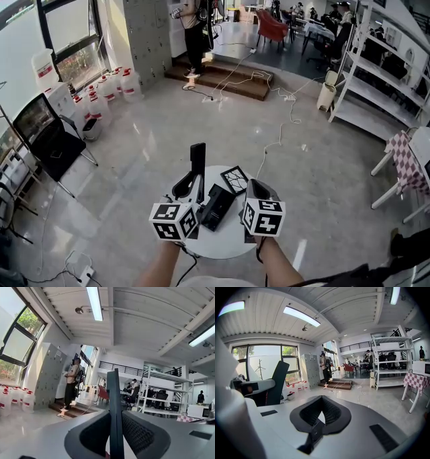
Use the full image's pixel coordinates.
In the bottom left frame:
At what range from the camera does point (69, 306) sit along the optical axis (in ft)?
5.679

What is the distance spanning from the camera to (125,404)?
3.686m

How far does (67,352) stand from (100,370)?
2.466 m

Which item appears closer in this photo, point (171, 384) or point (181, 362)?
point (181, 362)

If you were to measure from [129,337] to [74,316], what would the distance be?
193.5cm

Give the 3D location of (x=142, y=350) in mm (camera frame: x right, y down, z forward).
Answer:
(1412, -905, 2879)

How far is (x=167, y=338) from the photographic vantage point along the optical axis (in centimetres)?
194.4

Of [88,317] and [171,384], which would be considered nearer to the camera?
[88,317]

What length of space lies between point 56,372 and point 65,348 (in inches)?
52.03

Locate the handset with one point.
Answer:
(113, 426)

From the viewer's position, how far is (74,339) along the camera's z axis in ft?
10.752

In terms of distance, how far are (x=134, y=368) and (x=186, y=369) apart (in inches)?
120.44

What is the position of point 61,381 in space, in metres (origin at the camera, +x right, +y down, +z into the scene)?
(-1.644, 0.289, 2.585)

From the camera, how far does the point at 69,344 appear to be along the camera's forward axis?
332.1 centimetres

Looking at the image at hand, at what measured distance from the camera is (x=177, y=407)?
2.586 meters

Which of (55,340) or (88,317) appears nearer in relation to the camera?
(88,317)

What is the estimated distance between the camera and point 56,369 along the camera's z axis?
231.5cm

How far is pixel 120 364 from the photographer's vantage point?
522.5cm
